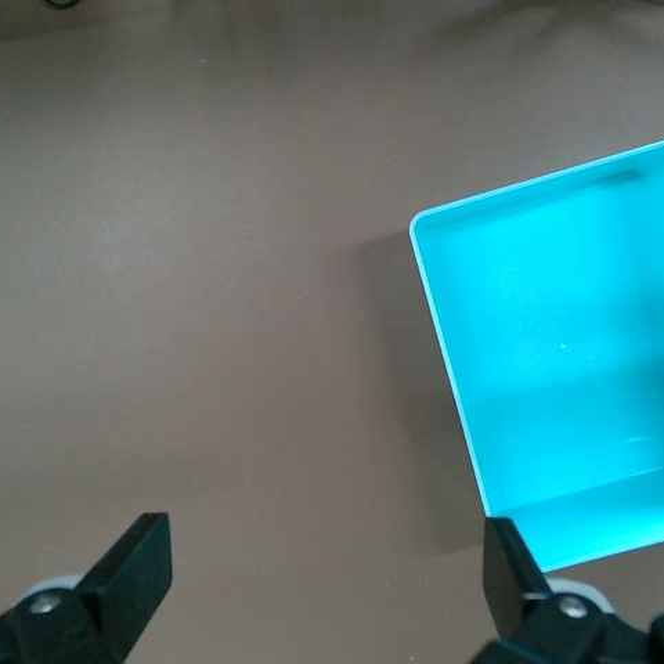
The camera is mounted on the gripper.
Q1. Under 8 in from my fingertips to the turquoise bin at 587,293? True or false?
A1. False

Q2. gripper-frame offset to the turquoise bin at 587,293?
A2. Right by 9.0 in, up by 2.3 in, forward by 14.2 in

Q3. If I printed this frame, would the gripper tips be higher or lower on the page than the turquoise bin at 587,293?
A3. Lower

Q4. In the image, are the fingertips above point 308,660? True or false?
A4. True

